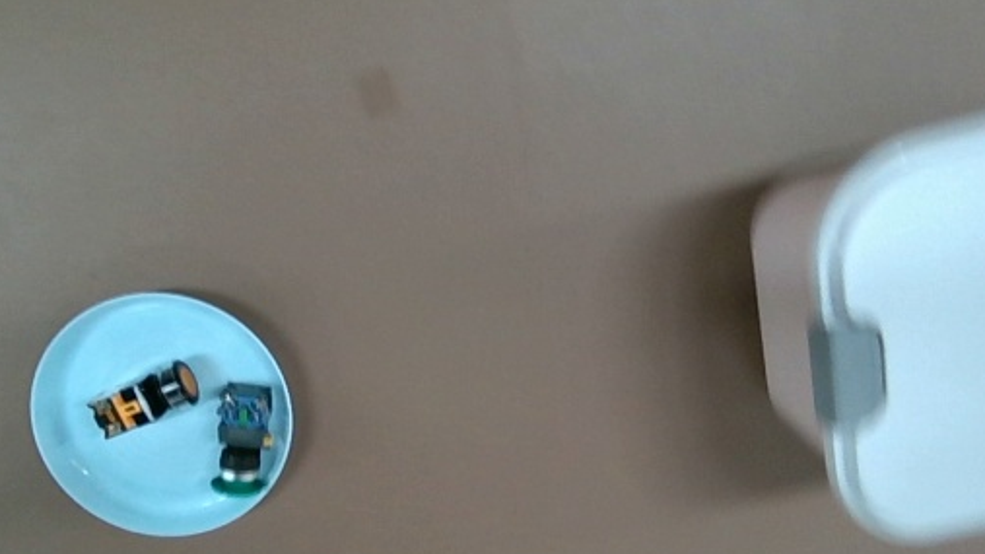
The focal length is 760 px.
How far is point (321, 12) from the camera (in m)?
0.502
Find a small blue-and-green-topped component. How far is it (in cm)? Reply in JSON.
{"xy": [249, 434], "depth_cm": 53.9}
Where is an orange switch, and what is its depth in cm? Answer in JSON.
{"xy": [148, 399], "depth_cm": 52.4}
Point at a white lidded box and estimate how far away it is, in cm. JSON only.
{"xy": [937, 352], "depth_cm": 41.9}
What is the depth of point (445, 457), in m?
0.582
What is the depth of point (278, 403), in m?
0.557
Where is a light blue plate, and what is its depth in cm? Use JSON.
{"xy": [123, 469], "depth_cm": 56.9}
